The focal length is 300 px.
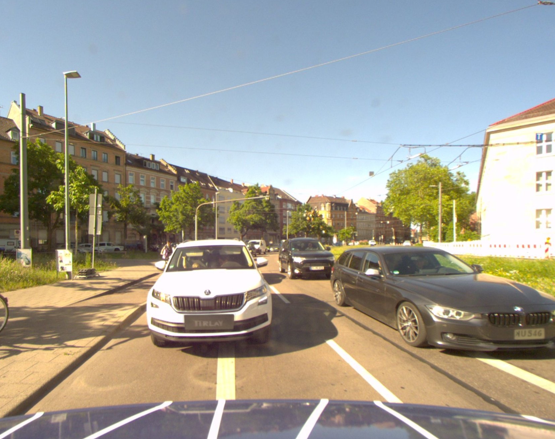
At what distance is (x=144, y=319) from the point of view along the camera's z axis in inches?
152

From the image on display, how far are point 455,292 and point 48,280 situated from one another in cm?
1236

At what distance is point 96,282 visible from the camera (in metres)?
11.3

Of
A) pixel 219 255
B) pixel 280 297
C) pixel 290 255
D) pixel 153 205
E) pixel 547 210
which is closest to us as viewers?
pixel 219 255

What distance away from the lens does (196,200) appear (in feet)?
145

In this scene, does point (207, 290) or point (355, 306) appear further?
point (355, 306)

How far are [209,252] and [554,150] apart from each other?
38972 mm

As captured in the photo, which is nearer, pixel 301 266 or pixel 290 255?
pixel 301 266

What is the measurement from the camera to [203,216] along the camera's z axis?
4409 cm

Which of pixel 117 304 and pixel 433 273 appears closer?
pixel 433 273

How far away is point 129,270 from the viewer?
1687 centimetres

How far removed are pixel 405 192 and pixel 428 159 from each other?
7.36 m

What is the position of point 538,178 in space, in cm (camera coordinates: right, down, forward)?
(2412, -357, 3456)

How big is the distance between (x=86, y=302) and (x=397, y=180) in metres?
64.0

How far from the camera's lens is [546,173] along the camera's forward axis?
3419 cm

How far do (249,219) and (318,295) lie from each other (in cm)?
4725

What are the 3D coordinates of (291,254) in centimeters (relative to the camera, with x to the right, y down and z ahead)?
(45, 150, 1285)

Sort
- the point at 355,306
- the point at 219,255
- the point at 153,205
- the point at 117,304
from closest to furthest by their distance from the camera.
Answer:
the point at 219,255, the point at 355,306, the point at 117,304, the point at 153,205

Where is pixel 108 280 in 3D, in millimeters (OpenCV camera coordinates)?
(-7463, 2662, 12036)

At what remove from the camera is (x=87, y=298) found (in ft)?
26.7

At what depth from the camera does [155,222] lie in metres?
58.9

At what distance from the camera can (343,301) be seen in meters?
7.02

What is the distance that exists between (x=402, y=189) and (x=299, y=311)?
62.3 metres
